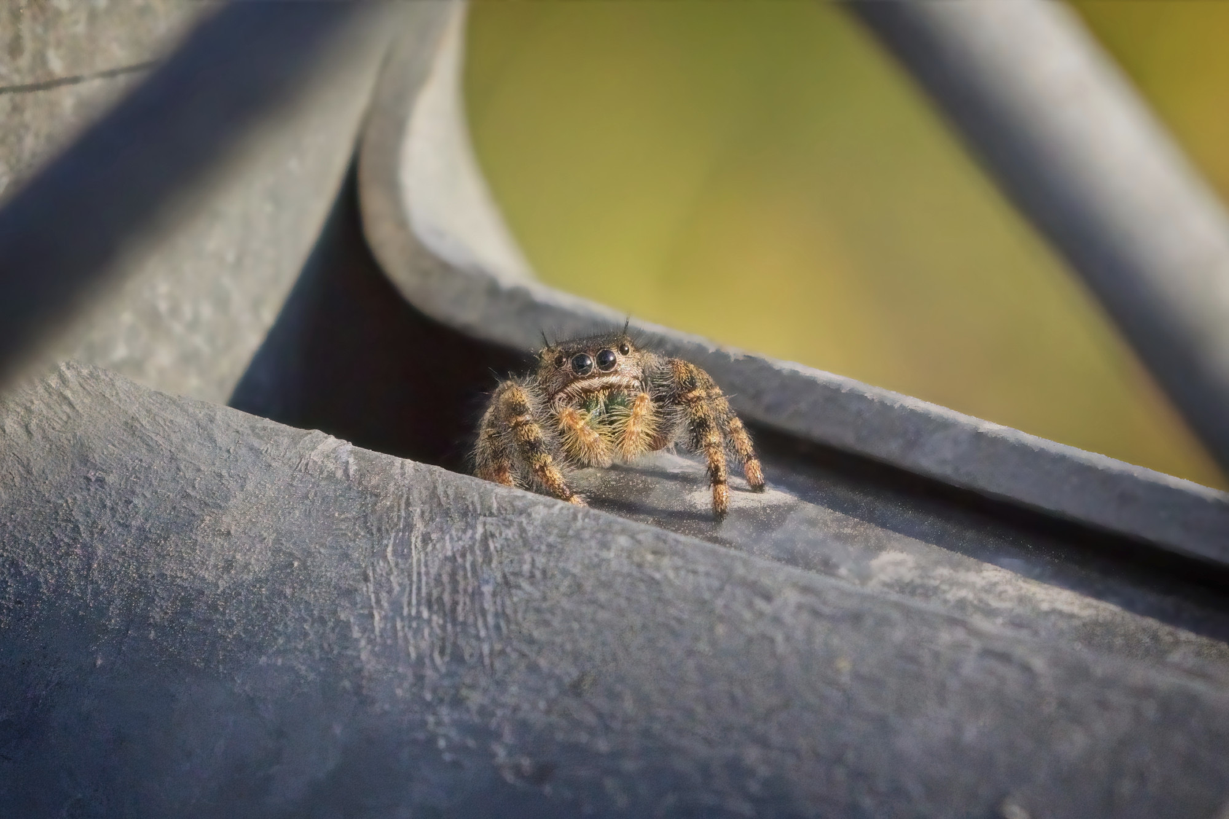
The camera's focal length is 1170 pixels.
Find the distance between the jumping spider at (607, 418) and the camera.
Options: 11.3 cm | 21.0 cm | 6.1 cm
6.1 cm
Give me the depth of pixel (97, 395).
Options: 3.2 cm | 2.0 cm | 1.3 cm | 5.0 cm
5.0 cm
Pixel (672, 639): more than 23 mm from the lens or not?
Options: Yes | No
Yes
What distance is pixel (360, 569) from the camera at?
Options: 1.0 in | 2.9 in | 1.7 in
1.7 in
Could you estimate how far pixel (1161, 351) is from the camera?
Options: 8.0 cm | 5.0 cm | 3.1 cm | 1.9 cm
3.1 cm
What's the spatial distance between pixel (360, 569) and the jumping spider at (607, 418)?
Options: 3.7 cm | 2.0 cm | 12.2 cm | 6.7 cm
2.0 cm
